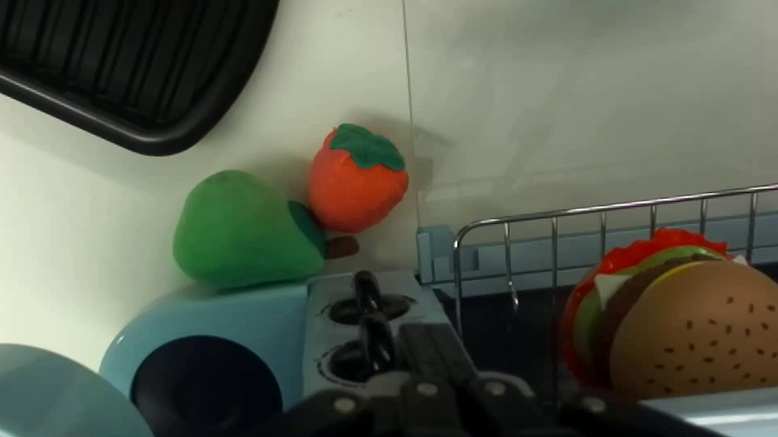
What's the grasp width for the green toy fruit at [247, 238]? About 0.076 meters
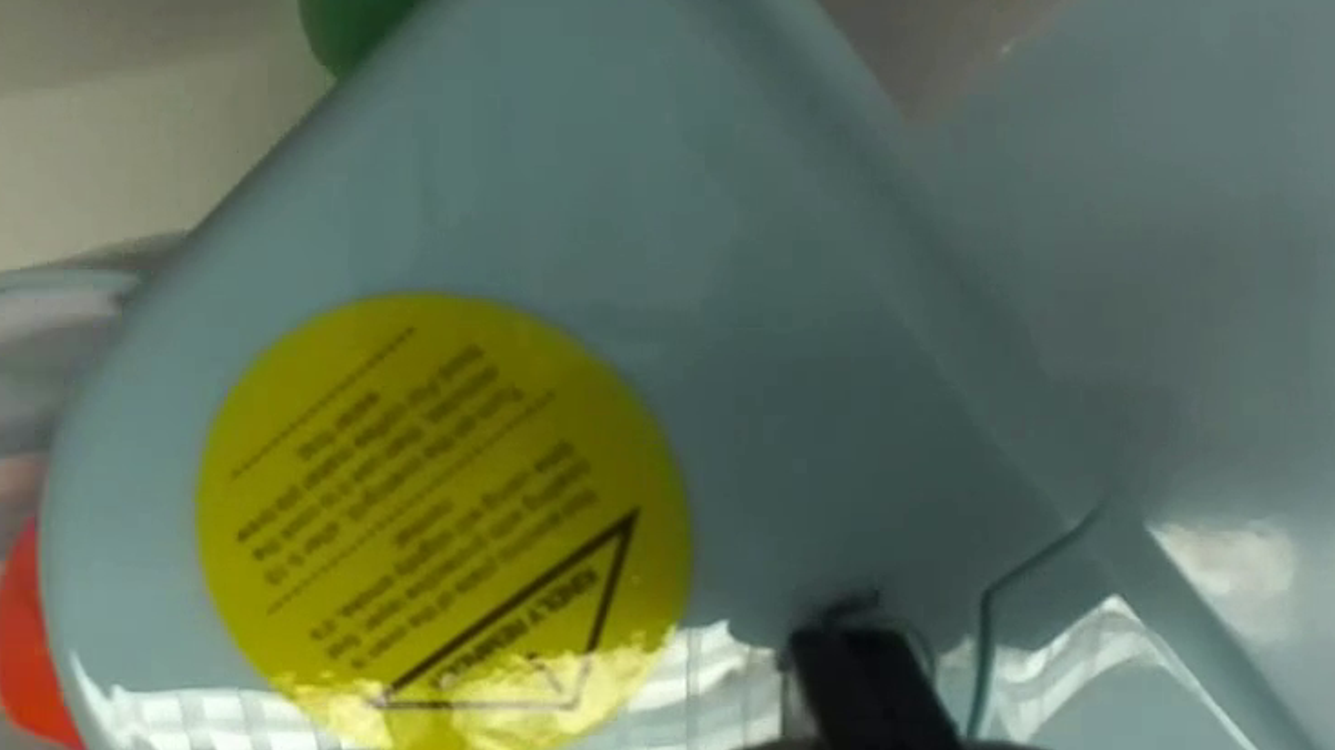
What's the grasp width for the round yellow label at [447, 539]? About 0.064 meters
